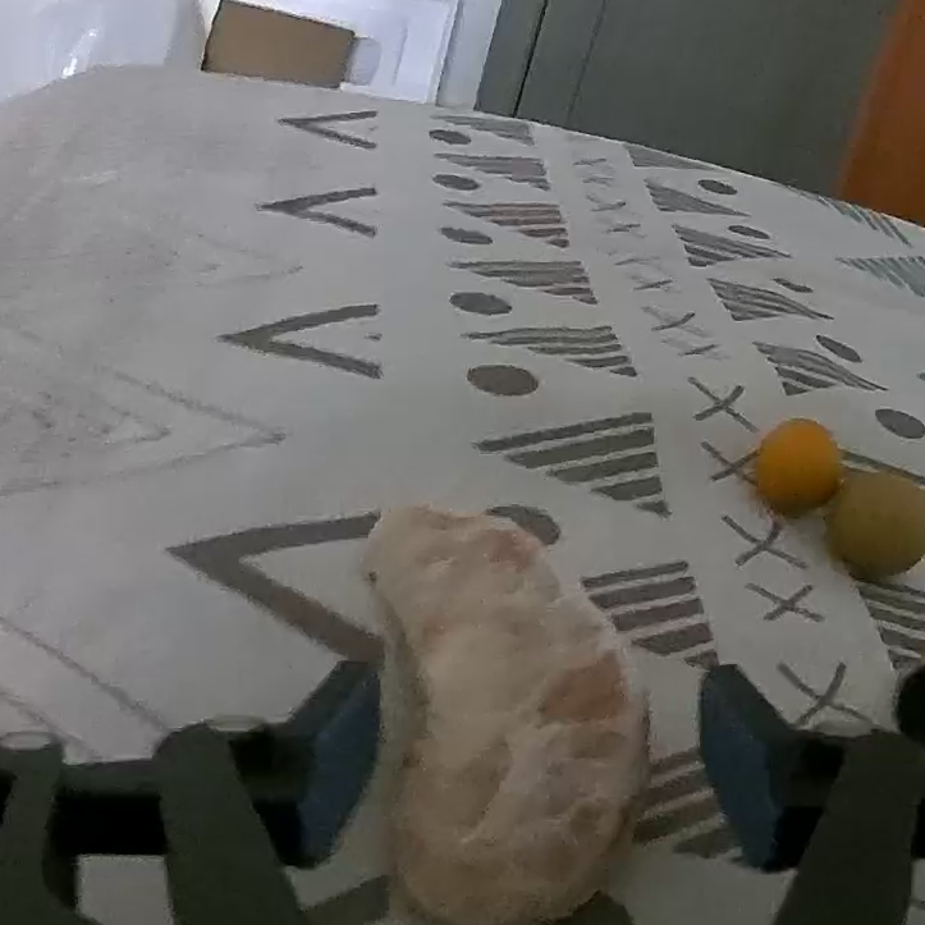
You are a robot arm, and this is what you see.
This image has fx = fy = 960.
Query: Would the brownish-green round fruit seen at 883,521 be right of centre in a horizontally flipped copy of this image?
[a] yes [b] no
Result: [b]
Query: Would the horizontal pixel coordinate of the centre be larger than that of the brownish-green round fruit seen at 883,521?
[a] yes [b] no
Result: [b]
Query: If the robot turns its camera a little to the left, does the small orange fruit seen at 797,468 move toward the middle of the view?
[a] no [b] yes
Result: [a]
